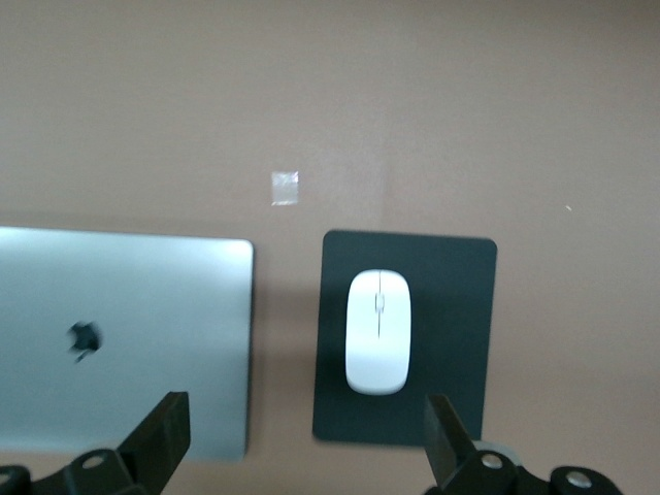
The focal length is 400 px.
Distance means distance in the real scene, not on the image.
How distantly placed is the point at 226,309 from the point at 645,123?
1.392ft

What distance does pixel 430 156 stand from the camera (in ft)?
1.22

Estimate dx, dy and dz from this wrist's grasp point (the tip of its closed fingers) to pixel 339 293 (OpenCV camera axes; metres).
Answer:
(0.017, -0.023, 0.214)

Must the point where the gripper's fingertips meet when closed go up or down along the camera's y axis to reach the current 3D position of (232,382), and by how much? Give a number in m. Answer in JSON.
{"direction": "down", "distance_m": 0.059}

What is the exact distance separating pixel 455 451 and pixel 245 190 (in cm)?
30.9

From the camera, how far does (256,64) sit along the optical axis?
0.37m

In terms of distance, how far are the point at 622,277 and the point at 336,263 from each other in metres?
0.27

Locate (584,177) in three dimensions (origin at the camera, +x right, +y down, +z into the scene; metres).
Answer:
(0.234, -0.069, 0.370)

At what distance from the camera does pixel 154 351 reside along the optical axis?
1.219 feet

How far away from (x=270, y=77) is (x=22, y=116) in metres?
0.24

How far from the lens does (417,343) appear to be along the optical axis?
0.38m

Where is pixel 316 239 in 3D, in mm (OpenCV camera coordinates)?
(-16, -12, 376)

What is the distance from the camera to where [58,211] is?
1.240 feet

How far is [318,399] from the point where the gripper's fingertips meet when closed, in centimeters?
23.3

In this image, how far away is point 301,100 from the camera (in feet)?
1.22

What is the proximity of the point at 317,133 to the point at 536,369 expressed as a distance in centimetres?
30.6

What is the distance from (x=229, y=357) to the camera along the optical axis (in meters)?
0.37

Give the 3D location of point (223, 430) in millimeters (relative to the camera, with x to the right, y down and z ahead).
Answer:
(-104, 168, 374)

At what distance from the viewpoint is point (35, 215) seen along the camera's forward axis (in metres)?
0.38

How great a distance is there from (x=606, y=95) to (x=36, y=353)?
584 mm

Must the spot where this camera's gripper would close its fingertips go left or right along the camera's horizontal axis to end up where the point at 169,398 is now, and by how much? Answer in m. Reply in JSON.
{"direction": "left", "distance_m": 0.048}

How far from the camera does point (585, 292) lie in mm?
375
